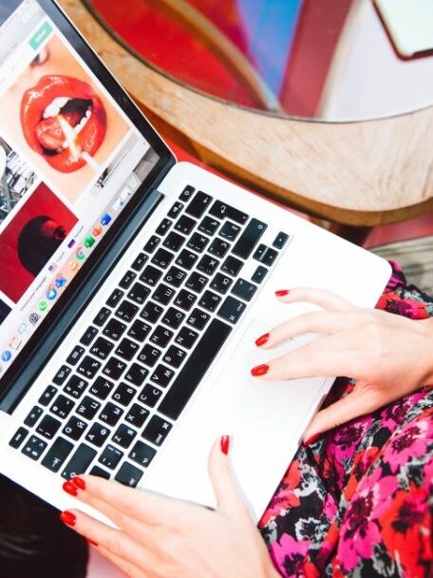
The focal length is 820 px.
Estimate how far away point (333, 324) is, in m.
0.668
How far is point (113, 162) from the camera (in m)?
0.689
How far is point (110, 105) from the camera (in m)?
0.675
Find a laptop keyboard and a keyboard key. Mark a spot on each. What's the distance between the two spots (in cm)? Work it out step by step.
Laptop keyboard: at (149, 342), depth ≈ 68.1 cm
Keyboard key: at (195, 369), depth ≈ 67.6 cm
Difference across the image ≈ 4.4 cm
Depth difference = 68.1 - 67.6 = 0.5 cm
Total distance = √(difference across the image² + depth difference²) = √(4.4² + 0.5²) = 4.4 cm
